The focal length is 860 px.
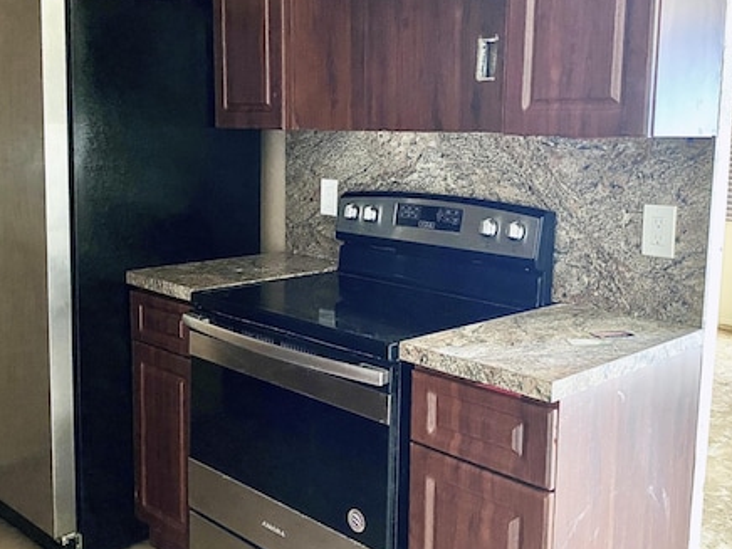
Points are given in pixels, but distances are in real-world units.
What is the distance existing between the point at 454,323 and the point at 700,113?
2.40 ft

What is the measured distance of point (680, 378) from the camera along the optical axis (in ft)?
6.57

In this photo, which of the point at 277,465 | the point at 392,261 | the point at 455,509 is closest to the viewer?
the point at 455,509

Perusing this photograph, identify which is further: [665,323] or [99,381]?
[99,381]

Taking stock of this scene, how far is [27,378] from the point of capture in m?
2.66

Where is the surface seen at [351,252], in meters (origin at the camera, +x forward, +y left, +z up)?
(2.73, 0.05, 0.07)

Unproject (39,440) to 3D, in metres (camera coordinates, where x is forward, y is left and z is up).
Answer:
(2.66, 1.00, -0.51)

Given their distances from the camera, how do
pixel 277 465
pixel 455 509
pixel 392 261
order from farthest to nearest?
pixel 392 261
pixel 277 465
pixel 455 509

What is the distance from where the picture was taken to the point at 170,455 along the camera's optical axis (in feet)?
8.59

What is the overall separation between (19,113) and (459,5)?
133cm

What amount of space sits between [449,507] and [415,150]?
1.20 meters

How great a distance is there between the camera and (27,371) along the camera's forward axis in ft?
8.72

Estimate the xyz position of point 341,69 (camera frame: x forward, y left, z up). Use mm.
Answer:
(2673, 76, 640)

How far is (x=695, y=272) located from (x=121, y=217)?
5.42 ft

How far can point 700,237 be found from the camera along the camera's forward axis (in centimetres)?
204

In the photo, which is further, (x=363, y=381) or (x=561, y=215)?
(x=561, y=215)

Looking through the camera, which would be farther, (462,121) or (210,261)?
(210,261)

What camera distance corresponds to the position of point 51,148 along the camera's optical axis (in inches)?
96.8

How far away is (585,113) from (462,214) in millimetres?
628

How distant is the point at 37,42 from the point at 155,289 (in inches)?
30.6

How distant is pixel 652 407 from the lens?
6.30 ft

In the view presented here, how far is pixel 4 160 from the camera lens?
2.64 metres

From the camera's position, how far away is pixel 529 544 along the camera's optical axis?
5.53 ft
